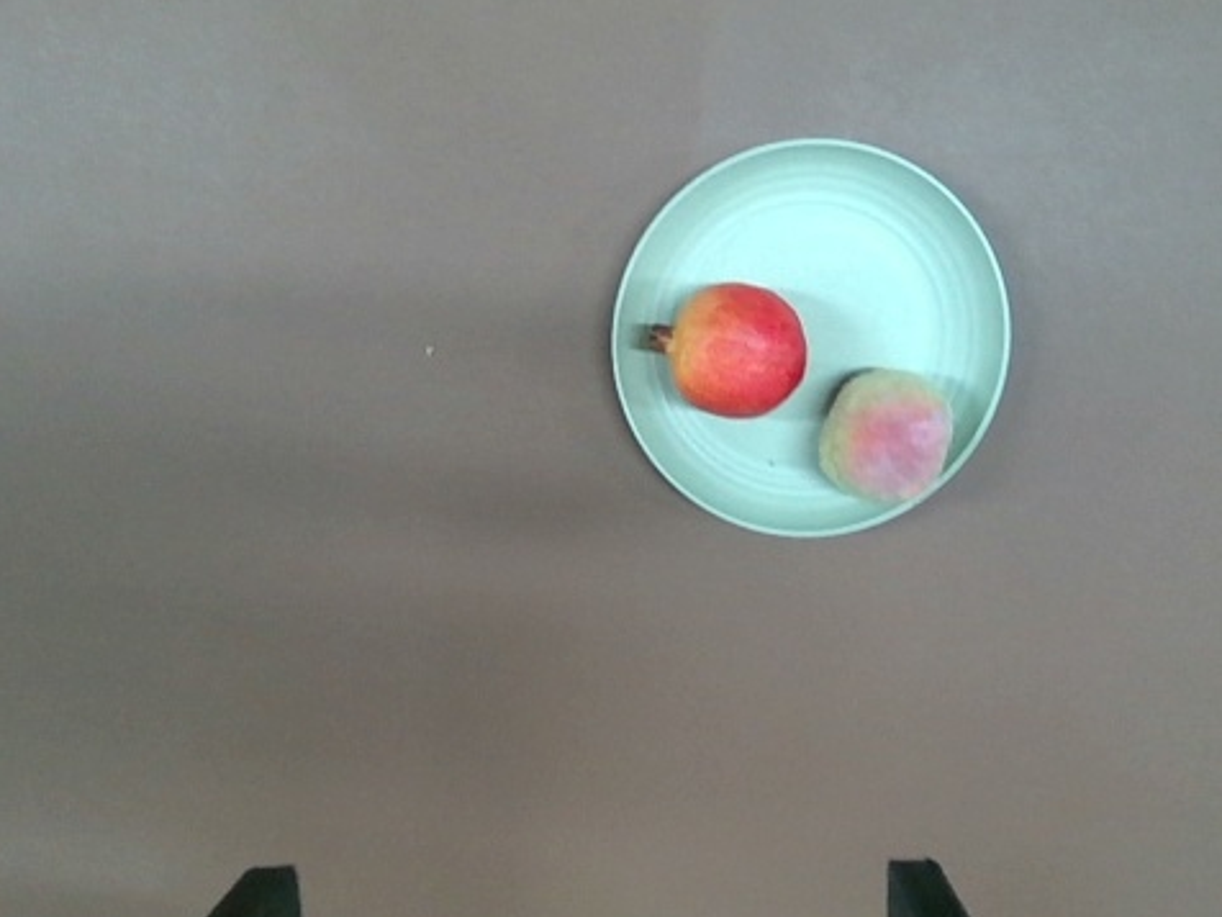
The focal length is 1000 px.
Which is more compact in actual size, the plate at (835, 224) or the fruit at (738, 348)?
fruit
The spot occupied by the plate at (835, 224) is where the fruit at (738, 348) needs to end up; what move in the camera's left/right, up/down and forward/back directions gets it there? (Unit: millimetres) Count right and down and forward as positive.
(60, -79, 47)
